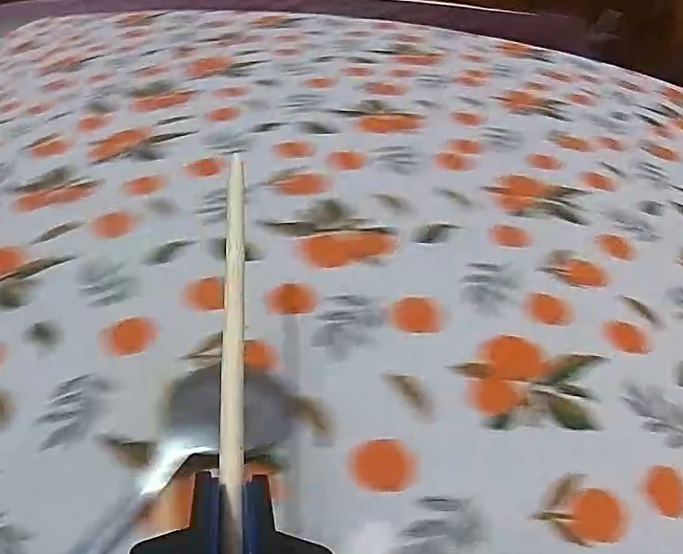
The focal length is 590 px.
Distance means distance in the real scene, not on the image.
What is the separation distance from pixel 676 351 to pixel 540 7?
3.338 feet

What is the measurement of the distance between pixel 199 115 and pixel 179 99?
0.115ft

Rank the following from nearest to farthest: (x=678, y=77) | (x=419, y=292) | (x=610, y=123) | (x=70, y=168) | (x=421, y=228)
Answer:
(x=419, y=292)
(x=421, y=228)
(x=70, y=168)
(x=610, y=123)
(x=678, y=77)

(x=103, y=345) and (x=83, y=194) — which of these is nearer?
(x=103, y=345)

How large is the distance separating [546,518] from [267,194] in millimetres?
212

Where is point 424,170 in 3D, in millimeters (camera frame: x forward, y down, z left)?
(339, -62, -49)

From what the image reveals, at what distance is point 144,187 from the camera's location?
1.046 ft

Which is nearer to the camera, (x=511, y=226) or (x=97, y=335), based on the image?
(x=97, y=335)

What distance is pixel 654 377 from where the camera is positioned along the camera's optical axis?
0.23 metres

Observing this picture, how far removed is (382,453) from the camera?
19.5cm

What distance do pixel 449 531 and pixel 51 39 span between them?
2.108 ft

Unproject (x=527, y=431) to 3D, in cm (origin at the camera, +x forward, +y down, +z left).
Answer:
(20.4, 5.4, -7.0)

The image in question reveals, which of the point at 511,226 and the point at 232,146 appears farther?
the point at 232,146

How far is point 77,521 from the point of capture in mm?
166

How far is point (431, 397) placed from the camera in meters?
0.21

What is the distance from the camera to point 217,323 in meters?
0.24

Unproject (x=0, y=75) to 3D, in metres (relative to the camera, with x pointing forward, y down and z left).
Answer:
(0.496, -0.215, 0.328)

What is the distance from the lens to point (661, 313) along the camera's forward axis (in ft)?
0.84

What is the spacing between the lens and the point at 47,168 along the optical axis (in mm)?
338

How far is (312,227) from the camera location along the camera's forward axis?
0.29 m

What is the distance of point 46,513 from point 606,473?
197 mm

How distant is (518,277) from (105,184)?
0.759 ft

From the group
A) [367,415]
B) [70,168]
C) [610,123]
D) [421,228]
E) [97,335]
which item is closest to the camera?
[367,415]
